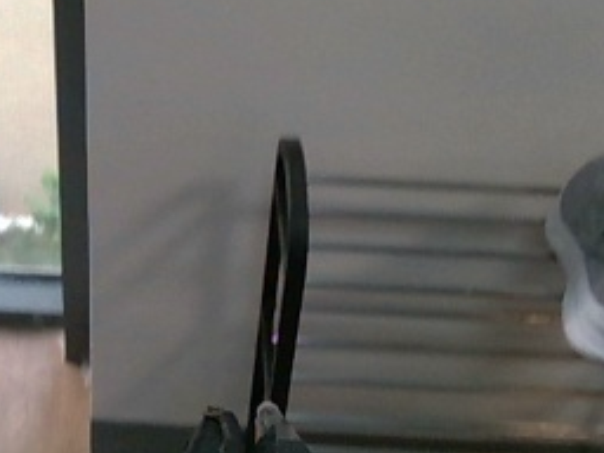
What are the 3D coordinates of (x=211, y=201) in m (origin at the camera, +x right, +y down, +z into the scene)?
(-0.088, -0.024, 0.893)

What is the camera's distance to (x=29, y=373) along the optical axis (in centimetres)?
126.0

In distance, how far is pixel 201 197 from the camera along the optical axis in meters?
0.889

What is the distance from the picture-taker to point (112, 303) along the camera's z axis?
0.963 metres

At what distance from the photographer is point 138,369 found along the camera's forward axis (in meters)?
1.014

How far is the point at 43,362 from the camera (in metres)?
1.282

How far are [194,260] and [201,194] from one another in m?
0.079

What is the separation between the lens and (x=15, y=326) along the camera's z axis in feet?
4.426

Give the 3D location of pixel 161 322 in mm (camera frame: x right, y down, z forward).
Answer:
(-148, 100, 976)

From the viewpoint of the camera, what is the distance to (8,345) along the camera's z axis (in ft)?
4.290

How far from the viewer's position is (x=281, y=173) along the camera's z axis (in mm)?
806

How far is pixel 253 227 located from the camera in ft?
2.986

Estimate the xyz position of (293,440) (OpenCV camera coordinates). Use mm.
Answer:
(-1, 21, 95)
